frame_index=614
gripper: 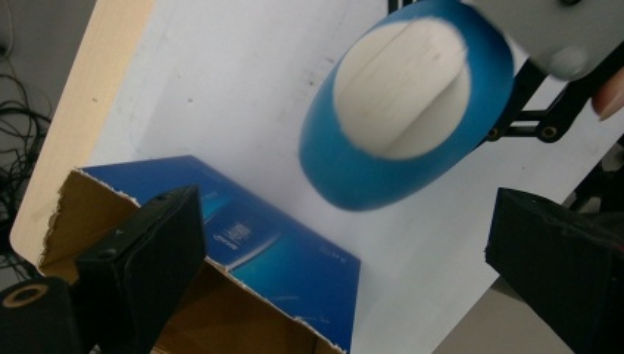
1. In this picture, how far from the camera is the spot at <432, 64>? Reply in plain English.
The range from the camera to the spot at <432, 64> is 6.8 cm.
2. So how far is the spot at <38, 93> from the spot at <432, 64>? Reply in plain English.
From the spot at <38, 93> to the spot at <432, 64> it is 168.8 cm.
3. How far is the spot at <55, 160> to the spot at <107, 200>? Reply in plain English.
Going straight from the spot at <55, 160> to the spot at <107, 200> covers 23.9 cm.
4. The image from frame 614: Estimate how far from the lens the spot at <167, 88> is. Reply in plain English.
The distance between the camera and the spot at <167, 88> comes out to 38.9 cm.
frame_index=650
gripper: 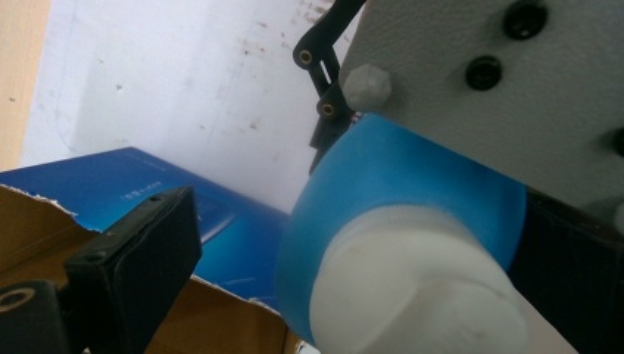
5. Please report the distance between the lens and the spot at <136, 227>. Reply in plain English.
From the viewpoint of this photo, the spot at <136, 227> is 7.2 cm away.
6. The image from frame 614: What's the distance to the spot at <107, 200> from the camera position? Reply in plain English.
From the lens, the spot at <107, 200> is about 30.0 cm away.
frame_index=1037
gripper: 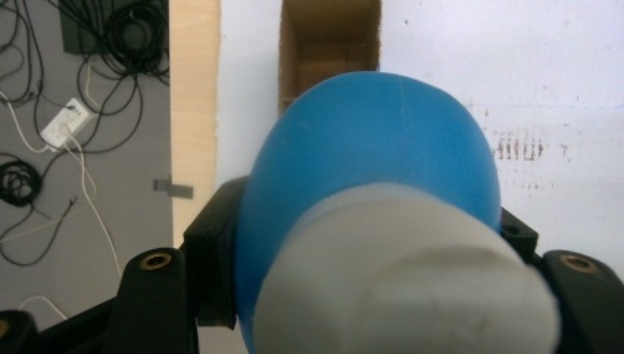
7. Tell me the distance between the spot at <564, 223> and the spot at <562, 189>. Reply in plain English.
From the spot at <564, 223> to the spot at <562, 189> it is 5.2 cm.
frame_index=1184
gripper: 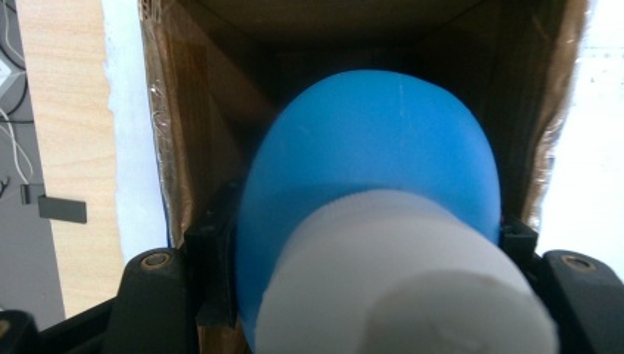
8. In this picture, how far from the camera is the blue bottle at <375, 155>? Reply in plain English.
The blue bottle at <375, 155> appears at a camera distance of 7.9 cm.
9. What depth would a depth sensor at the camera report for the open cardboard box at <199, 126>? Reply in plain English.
The range from the camera to the open cardboard box at <199, 126> is 9.8 cm.
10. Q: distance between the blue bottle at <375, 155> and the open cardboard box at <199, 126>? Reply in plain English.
Measured in 3D, the distance from the blue bottle at <375, 155> to the open cardboard box at <199, 126> is 5.5 cm.
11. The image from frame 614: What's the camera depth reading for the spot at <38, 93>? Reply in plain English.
Seen from the camera, the spot at <38, 93> lies at a depth of 128.1 cm.
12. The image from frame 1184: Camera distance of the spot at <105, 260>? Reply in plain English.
The spot at <105, 260> sits 30.4 cm from the camera.
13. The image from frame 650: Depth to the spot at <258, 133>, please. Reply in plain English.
The scene depth at the spot at <258, 133> is 35.2 cm.
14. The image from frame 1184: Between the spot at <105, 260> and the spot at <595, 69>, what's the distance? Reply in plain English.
The spot at <105, 260> and the spot at <595, 69> are 43.1 cm apart.
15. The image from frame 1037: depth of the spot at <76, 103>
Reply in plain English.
The distance from the camera to the spot at <76, 103> is 121.6 cm.
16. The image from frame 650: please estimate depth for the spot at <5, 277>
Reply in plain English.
The distance from the camera to the spot at <5, 277> is 25.9 cm.
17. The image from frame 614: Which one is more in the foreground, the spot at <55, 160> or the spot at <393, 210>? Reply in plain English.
From the camera's viewpoint, the closer of the spot at <55, 160> and the spot at <393, 210> is the spot at <393, 210>.
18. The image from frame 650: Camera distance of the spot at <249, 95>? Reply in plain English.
The camera sees the spot at <249, 95> at a depth of 34.2 cm.
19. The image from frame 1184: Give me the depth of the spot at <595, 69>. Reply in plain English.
The spot at <595, 69> appears at a camera distance of 22.0 cm.
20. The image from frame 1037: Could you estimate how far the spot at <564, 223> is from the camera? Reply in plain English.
The estimated depth of the spot at <564, 223> from the camera is 47.2 cm.
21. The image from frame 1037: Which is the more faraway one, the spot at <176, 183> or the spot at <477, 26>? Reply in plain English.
Comparing the spot at <477, 26> and the spot at <176, 183>, the more distant object is the spot at <176, 183>.
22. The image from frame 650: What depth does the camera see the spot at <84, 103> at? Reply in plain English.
In camera coordinates, the spot at <84, 103> has a depth of 35.9 cm.
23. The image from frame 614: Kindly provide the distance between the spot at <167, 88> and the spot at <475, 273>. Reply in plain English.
The distance separating the spot at <167, 88> and the spot at <475, 273> is roughly 42.3 cm.
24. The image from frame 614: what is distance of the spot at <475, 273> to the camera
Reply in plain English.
The spot at <475, 273> lies at roughly 36.0 cm from the camera.
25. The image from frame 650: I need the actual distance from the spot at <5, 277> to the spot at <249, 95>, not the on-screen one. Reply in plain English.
Measured point to point, the spot at <5, 277> and the spot at <249, 95> are 26.3 cm apart.
